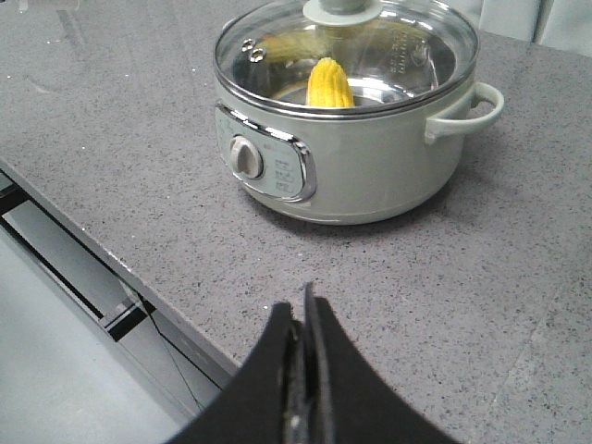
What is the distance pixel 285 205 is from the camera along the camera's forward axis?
1.358 ft

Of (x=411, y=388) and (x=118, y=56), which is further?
(x=118, y=56)

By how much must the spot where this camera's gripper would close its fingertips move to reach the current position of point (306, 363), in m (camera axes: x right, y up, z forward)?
(0.000, -0.001, -0.017)

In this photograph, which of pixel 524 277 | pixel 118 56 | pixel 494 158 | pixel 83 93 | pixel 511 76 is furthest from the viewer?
pixel 118 56

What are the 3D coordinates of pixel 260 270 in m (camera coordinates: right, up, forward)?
(-0.030, -0.054, 0.412)

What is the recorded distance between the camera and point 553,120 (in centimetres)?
54.0

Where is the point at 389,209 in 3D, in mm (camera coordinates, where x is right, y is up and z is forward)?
(86, 2, 406)

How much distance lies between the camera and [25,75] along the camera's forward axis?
71.6cm

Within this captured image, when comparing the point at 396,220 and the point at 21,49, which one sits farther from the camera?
the point at 21,49

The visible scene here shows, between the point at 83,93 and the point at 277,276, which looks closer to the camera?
the point at 277,276

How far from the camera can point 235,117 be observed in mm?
386

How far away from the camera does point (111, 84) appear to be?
677 millimetres

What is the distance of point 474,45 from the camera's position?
387mm

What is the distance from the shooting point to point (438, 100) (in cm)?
34.9

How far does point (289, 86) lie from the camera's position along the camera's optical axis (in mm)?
509

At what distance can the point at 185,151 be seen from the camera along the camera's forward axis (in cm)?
54.9

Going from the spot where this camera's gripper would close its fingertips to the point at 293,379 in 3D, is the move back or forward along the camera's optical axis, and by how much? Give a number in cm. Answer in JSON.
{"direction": "back", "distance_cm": 3.0}

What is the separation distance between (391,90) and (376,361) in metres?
0.296

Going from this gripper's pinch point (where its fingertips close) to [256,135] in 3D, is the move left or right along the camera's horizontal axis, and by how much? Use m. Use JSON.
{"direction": "left", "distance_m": 0.033}

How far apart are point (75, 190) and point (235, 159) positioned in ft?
0.717

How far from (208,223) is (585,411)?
13.52 inches

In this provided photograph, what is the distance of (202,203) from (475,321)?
0.284 m

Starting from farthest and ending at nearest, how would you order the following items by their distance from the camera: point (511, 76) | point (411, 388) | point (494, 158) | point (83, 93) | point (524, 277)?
point (83, 93) → point (511, 76) → point (494, 158) → point (524, 277) → point (411, 388)

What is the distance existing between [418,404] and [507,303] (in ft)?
0.382

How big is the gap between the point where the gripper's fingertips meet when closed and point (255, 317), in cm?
27.0

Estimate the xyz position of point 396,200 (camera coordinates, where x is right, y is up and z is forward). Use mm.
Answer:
(90, 10, 399)

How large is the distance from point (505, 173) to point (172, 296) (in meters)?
0.357
